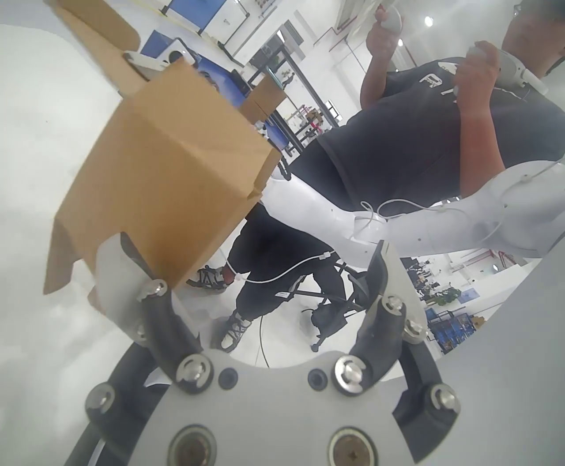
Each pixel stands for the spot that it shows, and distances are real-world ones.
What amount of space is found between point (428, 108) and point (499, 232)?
38.4 cm

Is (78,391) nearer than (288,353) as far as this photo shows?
Yes

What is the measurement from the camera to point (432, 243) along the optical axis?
378mm

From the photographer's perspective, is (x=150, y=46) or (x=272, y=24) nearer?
(x=150, y=46)

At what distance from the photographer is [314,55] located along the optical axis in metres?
6.226

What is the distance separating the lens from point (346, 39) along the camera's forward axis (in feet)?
19.568

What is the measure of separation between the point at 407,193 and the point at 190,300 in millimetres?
1040

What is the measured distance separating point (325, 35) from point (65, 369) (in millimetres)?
8521

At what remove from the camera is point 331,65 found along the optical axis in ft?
20.454

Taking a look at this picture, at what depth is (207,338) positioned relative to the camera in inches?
41.18

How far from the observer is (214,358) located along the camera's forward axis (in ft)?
0.205

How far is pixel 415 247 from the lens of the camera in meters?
0.396

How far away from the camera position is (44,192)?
0.876 feet

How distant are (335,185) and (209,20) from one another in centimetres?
577.9

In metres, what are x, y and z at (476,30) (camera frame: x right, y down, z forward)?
(4.300, -4.297, 3.798)

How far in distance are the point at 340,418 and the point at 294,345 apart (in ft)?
5.724

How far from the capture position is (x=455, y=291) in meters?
5.726

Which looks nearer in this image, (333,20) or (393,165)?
(393,165)

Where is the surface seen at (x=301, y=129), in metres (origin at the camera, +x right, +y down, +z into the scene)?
(0.659, -2.505, 5.101)

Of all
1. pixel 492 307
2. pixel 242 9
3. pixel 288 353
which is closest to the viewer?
pixel 288 353

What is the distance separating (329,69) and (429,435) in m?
8.220

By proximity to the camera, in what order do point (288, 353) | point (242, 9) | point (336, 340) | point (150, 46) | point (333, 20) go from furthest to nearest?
point (333, 20)
point (242, 9)
point (336, 340)
point (288, 353)
point (150, 46)

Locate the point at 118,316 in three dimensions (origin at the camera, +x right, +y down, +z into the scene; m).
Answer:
(-0.060, 0.032, 0.078)
